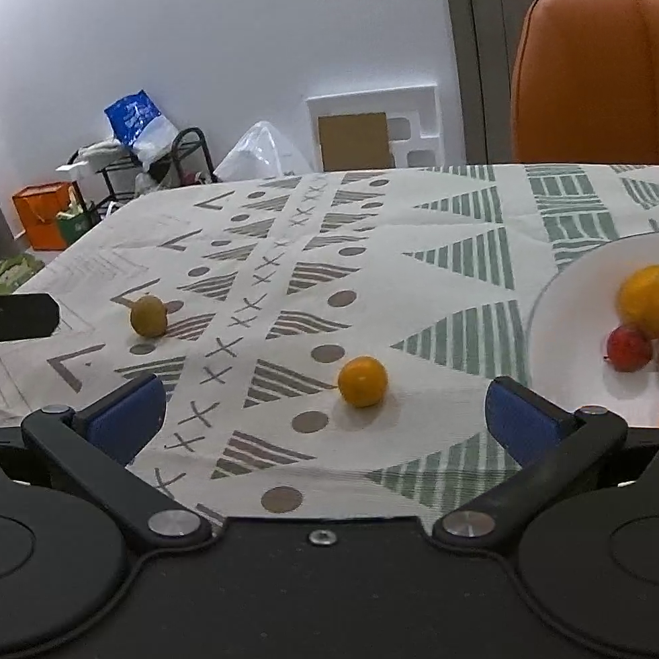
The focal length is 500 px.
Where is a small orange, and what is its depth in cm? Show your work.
Position in the image: (363, 381)
Opposite edges: (357, 357), (368, 408)
Size in the image = √((368 − 357)² + (408 − 357)²) = 52 px
Physical size ≈ 2.6 cm
Depth = focal length × physical size / size in the image = 500 × 2.6 / 52 = 25.0 cm
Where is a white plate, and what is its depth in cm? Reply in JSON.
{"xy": [571, 286], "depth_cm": 23.4}
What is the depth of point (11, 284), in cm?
214.0
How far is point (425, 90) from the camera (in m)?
1.556
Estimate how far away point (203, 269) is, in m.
0.389
